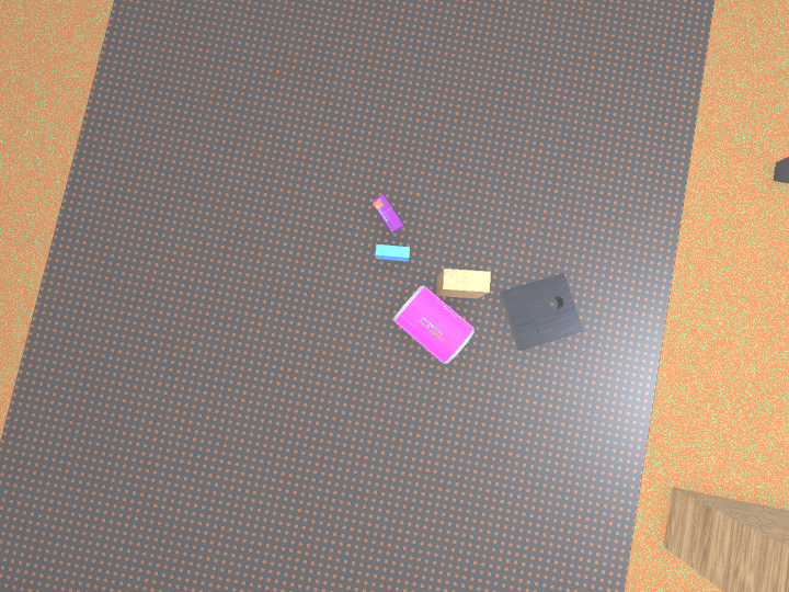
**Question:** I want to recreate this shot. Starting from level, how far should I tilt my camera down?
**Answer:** 85 degrees.

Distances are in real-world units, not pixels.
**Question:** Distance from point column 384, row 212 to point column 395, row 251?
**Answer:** 7cm.

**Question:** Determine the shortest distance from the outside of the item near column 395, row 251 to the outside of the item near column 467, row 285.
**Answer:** 6cm.

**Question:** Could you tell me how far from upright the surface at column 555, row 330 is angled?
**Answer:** 90 degrees.

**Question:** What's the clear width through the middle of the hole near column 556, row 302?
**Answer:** 2cm.

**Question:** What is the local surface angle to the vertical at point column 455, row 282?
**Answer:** 90 degrees.

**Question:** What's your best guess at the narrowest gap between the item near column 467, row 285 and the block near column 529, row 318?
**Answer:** 4cm.

